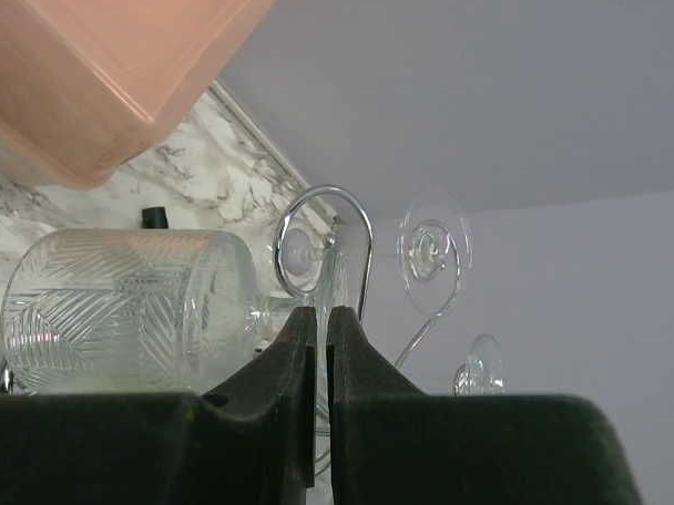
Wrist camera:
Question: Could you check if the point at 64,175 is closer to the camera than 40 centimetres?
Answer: Yes.

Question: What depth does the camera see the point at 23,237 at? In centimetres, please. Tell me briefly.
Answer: About 37.8 centimetres.

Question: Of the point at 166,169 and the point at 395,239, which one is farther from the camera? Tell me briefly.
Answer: The point at 395,239, I'd say.

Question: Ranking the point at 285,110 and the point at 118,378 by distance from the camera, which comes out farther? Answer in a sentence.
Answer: The more distant is the point at 285,110.

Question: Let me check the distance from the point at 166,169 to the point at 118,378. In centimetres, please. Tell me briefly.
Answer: Close to 39.2 centimetres.

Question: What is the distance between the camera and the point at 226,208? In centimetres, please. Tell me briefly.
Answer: Close to 55.9 centimetres.

